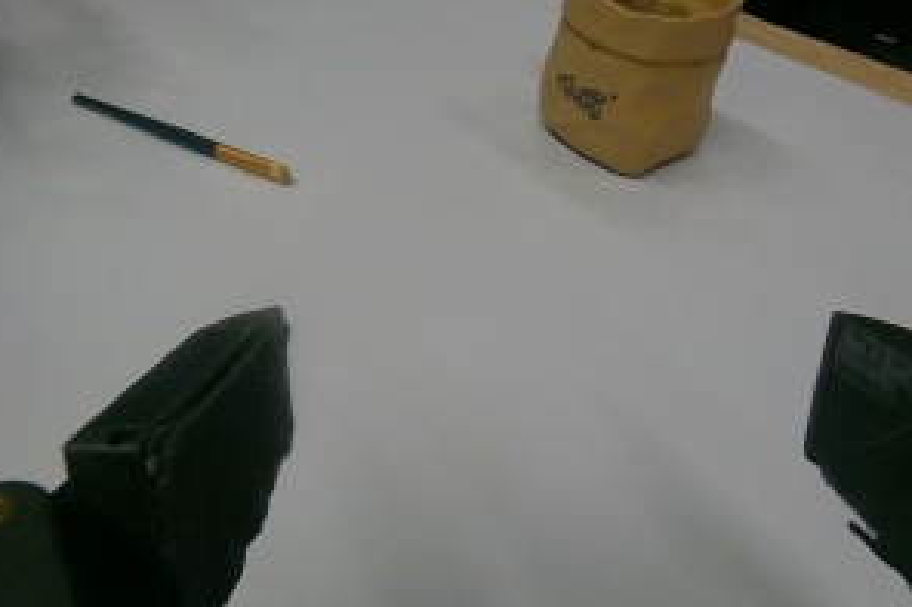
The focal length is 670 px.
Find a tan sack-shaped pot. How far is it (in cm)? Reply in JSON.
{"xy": [645, 38], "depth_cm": 27.7}
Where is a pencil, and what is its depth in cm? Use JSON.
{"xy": [192, 140], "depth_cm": 33.1}
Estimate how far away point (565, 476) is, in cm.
20.8
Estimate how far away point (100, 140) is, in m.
0.338
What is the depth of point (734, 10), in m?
0.281
